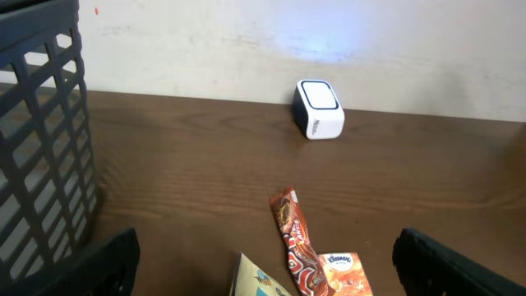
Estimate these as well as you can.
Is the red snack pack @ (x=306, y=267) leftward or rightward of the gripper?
Right
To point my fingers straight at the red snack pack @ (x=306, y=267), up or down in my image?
Down
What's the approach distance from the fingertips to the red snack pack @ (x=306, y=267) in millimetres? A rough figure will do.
145 mm
